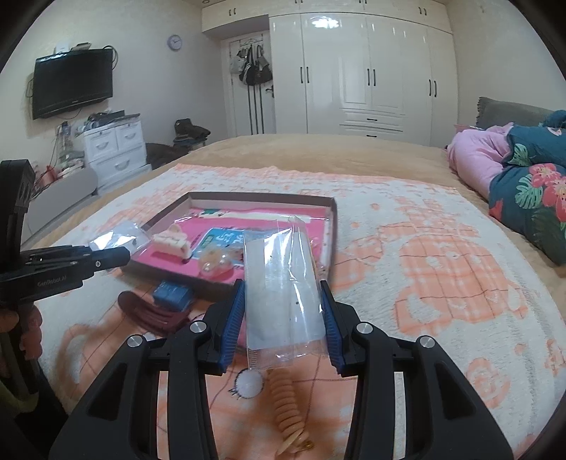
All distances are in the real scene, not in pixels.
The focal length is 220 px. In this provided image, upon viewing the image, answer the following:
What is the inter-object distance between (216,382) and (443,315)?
0.765ft

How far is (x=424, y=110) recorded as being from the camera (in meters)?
1.854

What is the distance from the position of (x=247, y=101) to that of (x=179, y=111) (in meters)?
1.176

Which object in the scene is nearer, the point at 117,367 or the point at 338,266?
the point at 117,367

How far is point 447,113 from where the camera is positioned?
174.9cm

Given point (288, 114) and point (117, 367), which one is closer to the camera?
point (117, 367)

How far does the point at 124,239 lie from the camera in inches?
7.17

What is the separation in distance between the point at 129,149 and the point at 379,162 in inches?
65.04

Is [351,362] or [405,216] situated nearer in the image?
[351,362]

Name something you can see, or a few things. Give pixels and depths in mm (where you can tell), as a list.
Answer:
- dark red comb [148, 312]: 194 mm
- peach spiral hair tie [288, 400]
- orange-and-white blanket [442, 265]: 242 mm

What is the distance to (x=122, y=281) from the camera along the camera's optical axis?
24.8 cm

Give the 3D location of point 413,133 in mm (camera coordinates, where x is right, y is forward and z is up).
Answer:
(1588, 2057, 1181)

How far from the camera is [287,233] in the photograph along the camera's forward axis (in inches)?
5.33

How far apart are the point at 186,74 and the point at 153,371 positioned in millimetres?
3002

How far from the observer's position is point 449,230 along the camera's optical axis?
0.312 meters

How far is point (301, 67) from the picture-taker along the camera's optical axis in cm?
202.8

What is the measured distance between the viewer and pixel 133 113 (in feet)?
4.833

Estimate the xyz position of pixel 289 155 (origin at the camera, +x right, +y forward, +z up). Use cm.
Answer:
(3.6, 83.5, 30.7)
